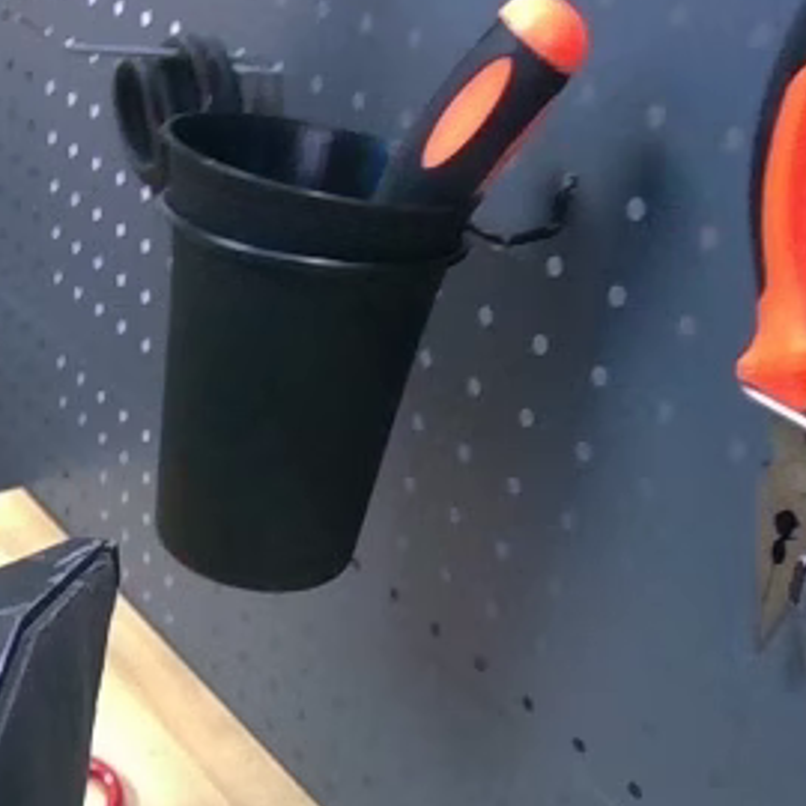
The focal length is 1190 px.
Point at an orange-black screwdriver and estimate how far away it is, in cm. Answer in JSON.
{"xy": [535, 46], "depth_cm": 26.6}
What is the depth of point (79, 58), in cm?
54.2
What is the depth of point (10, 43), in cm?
59.7
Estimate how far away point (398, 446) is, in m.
0.425
